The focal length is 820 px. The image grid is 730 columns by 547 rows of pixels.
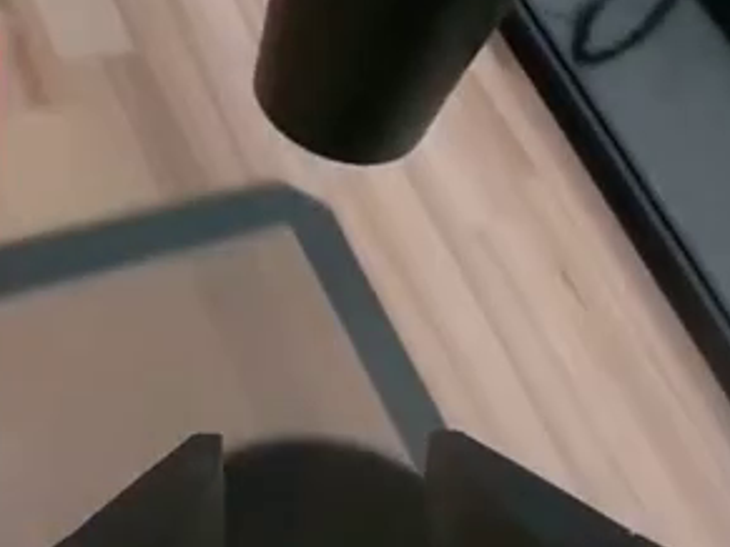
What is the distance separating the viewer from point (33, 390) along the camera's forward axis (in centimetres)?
31.1

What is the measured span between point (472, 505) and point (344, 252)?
0.330m

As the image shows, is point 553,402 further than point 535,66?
No

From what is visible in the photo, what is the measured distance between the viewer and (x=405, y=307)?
1.363ft

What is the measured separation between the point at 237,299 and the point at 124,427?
0.271ft

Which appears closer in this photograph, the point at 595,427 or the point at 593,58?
the point at 595,427

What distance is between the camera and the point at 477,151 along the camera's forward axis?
0.495 m

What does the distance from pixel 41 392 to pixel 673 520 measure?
320 mm

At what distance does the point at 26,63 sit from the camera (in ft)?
1.257

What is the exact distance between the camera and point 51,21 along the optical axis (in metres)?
0.402

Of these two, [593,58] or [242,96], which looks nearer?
[242,96]

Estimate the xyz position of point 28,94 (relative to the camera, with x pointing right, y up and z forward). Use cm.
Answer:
(-16.0, 8.6, 37.5)

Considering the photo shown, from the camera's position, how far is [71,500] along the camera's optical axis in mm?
298

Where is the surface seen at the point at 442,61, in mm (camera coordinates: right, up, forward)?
(20, 57, 228)

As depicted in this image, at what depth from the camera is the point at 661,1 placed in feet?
6.657

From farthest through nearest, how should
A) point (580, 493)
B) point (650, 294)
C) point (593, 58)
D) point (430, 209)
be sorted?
point (593, 58) → point (650, 294) → point (430, 209) → point (580, 493)

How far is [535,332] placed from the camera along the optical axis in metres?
0.449

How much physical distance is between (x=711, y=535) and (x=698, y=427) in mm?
61

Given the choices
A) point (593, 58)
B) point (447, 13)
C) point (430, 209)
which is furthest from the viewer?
point (593, 58)

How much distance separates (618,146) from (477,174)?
0.103m

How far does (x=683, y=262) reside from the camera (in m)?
0.512

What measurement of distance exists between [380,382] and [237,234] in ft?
0.323

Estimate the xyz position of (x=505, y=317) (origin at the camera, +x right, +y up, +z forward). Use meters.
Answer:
(0.073, -0.024, 0.443)
